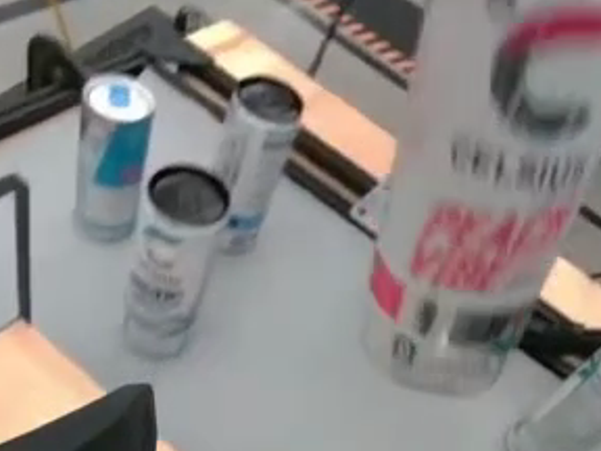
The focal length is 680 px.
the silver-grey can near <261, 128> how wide 5.4 cm
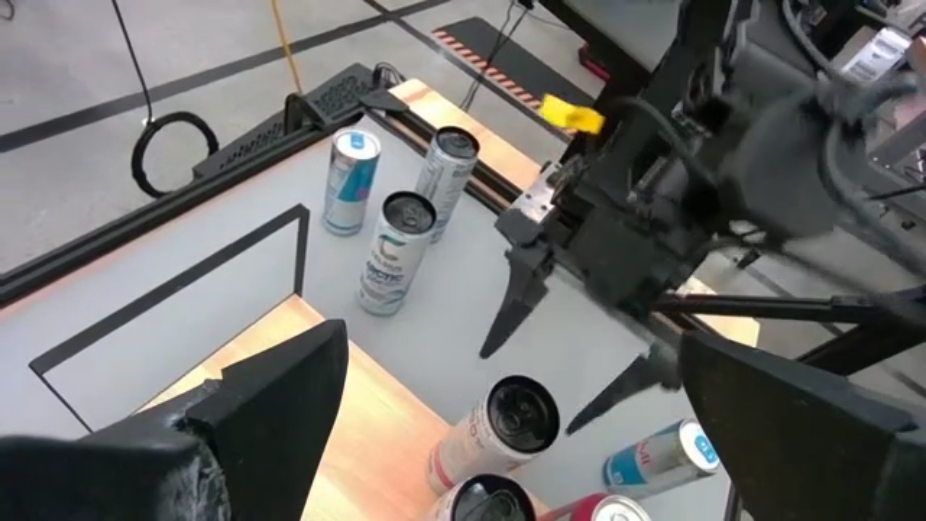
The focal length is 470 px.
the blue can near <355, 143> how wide 5.0 cm
